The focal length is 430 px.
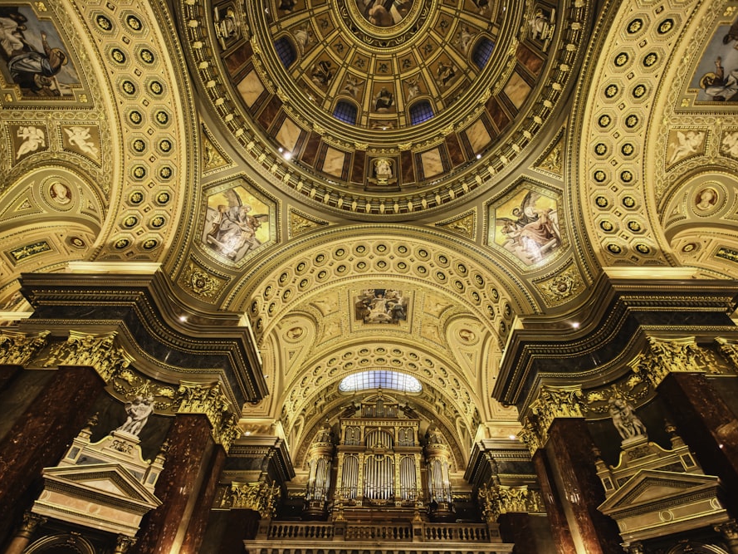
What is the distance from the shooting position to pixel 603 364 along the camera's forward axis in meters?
10.5

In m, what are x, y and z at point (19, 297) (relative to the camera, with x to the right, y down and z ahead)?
(-11.03, 0.65, 13.55)

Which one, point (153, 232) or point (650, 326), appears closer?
point (650, 326)

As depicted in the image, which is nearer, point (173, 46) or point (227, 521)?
point (173, 46)

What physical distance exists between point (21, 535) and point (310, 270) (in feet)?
33.2

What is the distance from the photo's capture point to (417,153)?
53.5 feet

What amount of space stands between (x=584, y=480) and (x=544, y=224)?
24.7 feet

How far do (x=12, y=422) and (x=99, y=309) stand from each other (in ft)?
9.81

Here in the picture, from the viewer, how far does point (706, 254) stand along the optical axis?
13397 mm

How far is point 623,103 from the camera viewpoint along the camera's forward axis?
1160 cm

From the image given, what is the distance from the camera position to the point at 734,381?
8.42m

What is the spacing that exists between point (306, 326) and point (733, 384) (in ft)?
45.8

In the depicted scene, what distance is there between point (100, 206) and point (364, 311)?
34.1 ft

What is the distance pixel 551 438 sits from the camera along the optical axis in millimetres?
10073

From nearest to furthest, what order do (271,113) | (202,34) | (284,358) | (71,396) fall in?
(71,396)
(202,34)
(271,113)
(284,358)

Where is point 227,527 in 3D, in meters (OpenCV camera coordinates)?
(-4.44, 7.86, 13.46)

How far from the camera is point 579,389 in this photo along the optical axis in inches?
409

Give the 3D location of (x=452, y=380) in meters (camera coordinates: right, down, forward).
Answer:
(3.81, 4.71, 19.37)

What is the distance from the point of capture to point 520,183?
44.9 ft

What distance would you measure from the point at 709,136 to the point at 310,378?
1689cm

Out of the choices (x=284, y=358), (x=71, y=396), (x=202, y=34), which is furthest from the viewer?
(x=284, y=358)

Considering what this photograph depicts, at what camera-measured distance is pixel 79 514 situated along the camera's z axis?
7634 mm

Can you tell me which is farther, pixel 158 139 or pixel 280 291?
pixel 280 291
